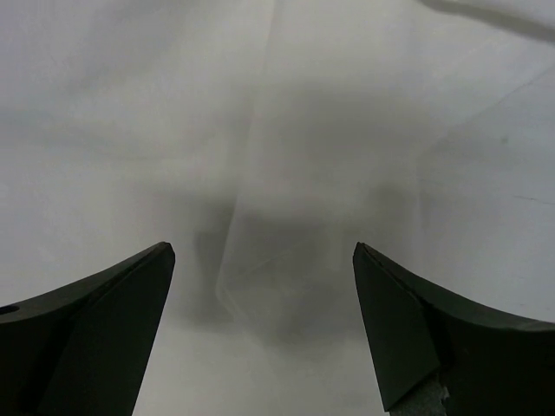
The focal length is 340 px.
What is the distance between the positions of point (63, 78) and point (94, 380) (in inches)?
5.56

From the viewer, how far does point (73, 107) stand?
16.5 centimetres

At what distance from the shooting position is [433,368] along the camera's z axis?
7.4cm

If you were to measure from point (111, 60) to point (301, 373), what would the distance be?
20.2 cm

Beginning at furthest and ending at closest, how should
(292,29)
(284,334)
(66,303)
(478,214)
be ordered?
1. (284,334)
2. (478,214)
3. (292,29)
4. (66,303)

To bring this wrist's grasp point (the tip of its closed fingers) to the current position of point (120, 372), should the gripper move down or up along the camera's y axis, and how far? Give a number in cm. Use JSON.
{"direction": "down", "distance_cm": 3.0}

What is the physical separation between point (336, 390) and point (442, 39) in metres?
0.201

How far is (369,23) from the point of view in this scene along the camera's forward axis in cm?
13.8

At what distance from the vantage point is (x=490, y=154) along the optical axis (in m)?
0.152

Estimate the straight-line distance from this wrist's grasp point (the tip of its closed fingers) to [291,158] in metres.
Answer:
0.047

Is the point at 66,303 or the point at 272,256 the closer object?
the point at 66,303

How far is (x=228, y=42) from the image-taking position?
0.146 m

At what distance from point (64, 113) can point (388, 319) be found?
0.569 feet

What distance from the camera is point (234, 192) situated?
17.2cm

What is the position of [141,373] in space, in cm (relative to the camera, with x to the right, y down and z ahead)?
(-4.7, 5.6, 11.6)

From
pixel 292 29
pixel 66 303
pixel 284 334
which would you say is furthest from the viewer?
pixel 284 334

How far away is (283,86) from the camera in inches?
5.91

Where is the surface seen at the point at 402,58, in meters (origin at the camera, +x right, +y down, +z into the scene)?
(0.053, -0.065, 0.142)

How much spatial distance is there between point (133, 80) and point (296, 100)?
76mm

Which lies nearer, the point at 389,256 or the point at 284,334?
the point at 389,256

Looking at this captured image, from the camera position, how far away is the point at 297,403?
0.726 ft

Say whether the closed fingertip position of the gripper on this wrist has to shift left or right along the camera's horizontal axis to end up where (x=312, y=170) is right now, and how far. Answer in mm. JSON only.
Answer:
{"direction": "right", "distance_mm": 23}

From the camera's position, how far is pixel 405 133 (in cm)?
15.3

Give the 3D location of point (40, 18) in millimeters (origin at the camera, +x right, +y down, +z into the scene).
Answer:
(-106, -87, 151)

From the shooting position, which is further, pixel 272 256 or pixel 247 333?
pixel 247 333

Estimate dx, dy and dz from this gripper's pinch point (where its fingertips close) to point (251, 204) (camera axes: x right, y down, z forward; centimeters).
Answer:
(-0.7, -2.1, 2.4)

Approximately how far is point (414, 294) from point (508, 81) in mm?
110
